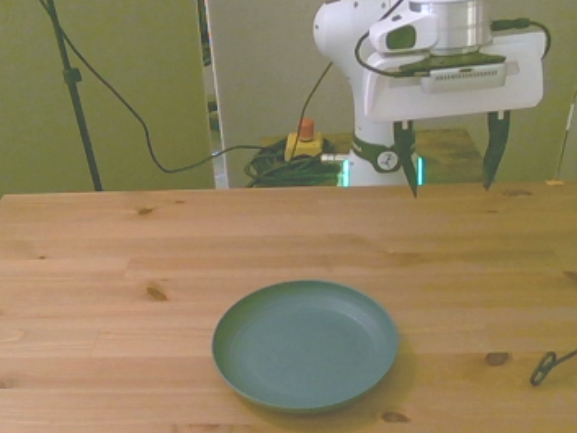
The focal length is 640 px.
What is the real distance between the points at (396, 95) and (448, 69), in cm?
6.1
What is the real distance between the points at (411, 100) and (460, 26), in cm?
9.4
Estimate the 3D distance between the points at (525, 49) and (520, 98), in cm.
5.3
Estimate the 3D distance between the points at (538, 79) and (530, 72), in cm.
1.2
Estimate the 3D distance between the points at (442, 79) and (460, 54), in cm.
3.5
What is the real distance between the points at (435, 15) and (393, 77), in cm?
7.9
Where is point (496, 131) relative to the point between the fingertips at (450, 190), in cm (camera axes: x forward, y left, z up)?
-4.5, -4.1, 6.4
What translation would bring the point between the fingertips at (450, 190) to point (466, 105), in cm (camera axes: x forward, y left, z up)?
-6.6, -0.1, 8.9
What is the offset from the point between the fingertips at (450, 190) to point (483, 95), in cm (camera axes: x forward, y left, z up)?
-7.1, -1.8, 9.9
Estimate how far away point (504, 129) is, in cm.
72.9
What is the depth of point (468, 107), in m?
0.710
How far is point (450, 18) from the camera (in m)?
0.644
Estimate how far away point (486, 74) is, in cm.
69.6
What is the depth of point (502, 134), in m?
0.732
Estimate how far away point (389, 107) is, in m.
0.710
